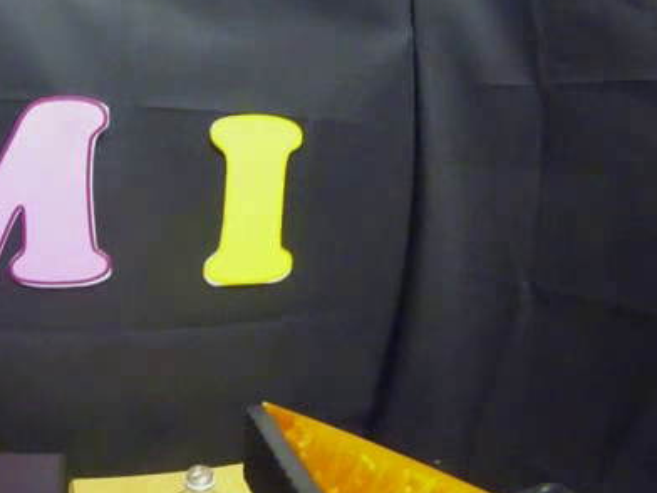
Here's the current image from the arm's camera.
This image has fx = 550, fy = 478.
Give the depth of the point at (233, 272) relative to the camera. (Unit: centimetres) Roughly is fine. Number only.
95
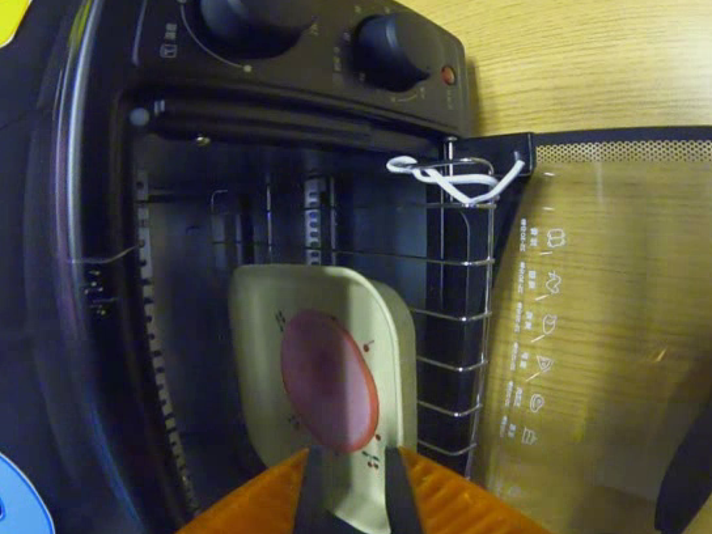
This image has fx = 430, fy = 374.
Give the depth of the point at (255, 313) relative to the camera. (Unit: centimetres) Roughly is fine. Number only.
24
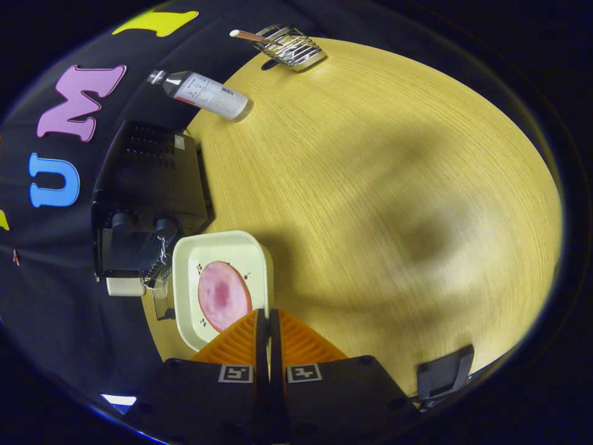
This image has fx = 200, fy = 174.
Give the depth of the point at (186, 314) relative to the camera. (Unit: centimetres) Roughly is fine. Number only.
19
